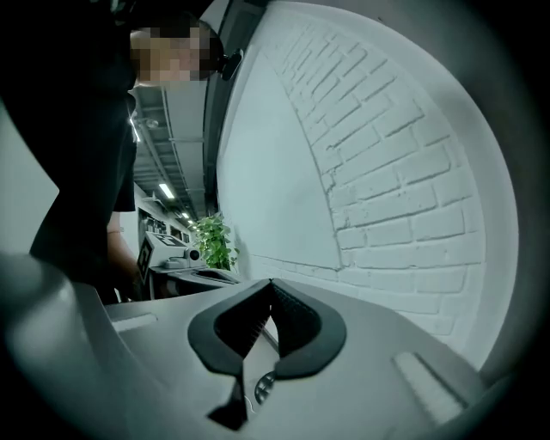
Operator: Is the spot at pixel (208,207) less than 10 metres out from the lens? (yes/no)
Robot: Yes.
Operator: At which pixel can you see the plant, and how far away, in metres?
Robot: (214,241), 1.4 metres
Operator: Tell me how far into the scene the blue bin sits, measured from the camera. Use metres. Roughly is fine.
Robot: Not in this picture.
Operator: How far away from the viewer does the spot at pixel (221,166) sit? Use metres. Roughly is fine.
Robot: 2.4 metres.
